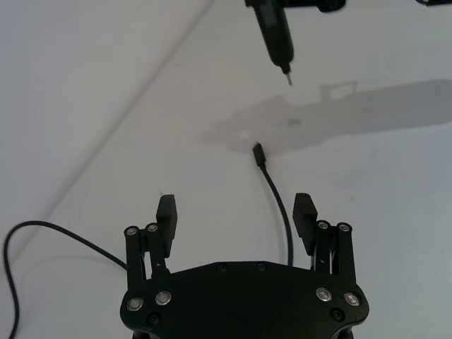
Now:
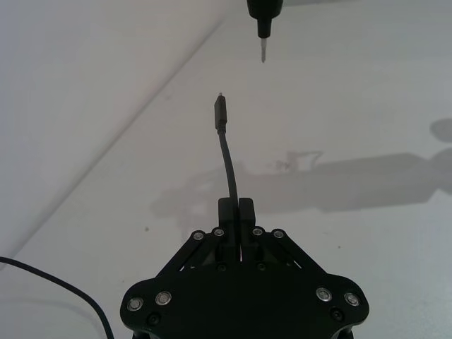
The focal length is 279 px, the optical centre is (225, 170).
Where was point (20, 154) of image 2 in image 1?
[36, 128]
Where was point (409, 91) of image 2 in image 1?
[431, 33]
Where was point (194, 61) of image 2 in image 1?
[200, 25]
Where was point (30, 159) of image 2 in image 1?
[46, 133]
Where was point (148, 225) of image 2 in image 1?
[162, 189]
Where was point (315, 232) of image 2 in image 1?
[327, 185]
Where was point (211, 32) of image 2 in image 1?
out of view
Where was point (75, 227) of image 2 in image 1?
[94, 195]
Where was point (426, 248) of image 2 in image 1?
[445, 193]
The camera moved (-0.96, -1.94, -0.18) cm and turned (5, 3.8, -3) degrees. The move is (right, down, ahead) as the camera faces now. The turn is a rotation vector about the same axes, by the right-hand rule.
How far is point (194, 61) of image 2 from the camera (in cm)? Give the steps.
Match in image 1: (200, 25)
Lens distortion: small
With the camera's turn undone = (200, 25) rotated by (-5, -3.8, 3) degrees = (189, 52)
Shift in y = 52 − 61 = -9 px, too small to triangulate
Depth by eye ≈ 63.5 cm
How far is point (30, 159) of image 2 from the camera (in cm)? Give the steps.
Match in image 1: (46, 133)
Lens distortion: small
With the camera's turn undone = (46, 133) rotated by (-5, -3.8, 3) degrees = (22, 146)
Shift in y = 146 − 159 = -13 px
Pixels from centre = 146 − 170 = -24 px
Depth = (focal length × move down − pixels from centre × move ahead) ÷ shift = (279 × (-1.94) − (-24) × (-0.18)) ÷ (-13) = (-541.26 − 4.32) ÷ (-13) = -545.58 ÷ (-13) = 42.0 cm
